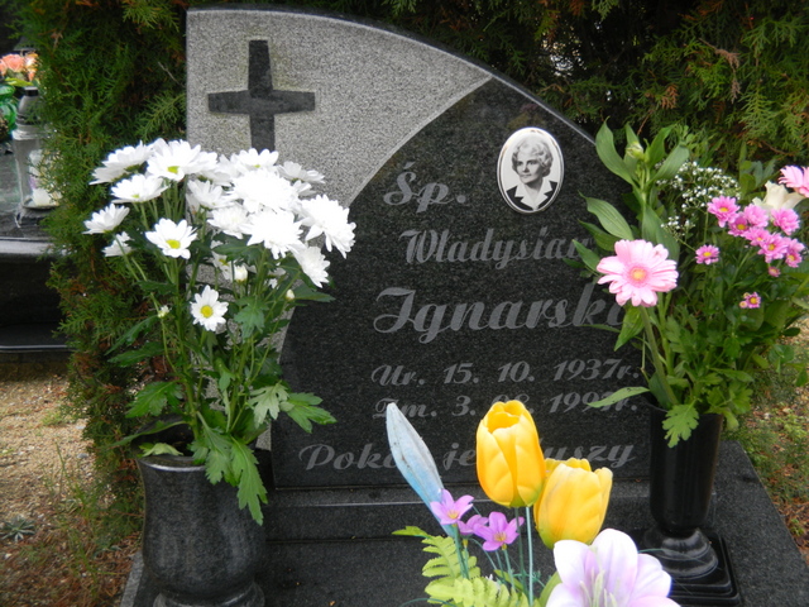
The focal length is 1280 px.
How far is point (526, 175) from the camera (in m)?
1.715
